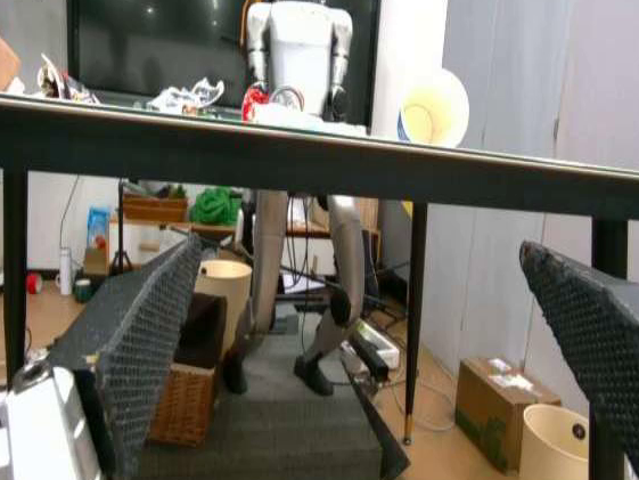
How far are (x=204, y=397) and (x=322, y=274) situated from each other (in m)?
1.754

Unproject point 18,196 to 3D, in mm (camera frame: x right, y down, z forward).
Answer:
(-741, -80, 907)

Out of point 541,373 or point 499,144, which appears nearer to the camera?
point 541,373

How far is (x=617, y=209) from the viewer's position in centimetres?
46.6

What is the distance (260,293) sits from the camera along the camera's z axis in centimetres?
115.8

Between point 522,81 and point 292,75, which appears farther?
point 522,81

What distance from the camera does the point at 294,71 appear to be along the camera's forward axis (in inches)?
46.95

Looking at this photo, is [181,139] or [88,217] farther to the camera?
[88,217]

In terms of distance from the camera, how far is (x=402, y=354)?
79.40 inches

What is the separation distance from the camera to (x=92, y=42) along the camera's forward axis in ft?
7.416

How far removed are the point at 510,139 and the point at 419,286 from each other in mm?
641

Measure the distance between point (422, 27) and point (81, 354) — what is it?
10.167 ft

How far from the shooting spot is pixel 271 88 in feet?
4.033

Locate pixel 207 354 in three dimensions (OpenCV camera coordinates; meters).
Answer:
(-0.314, 0.242, 1.047)

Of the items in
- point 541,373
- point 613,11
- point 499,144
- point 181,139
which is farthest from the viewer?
point 499,144

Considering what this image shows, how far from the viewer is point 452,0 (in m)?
1.878

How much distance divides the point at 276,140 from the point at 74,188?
2.617 meters

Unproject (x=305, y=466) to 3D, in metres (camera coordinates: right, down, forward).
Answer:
(-0.038, 0.499, 1.080)

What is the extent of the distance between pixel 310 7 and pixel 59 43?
2.000 meters

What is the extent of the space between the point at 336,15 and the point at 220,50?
143.3cm

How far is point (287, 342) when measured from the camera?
5.642ft

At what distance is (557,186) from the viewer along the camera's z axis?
0.434 m

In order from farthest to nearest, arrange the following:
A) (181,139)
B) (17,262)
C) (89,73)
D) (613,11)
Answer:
1. (89,73)
2. (613,11)
3. (17,262)
4. (181,139)
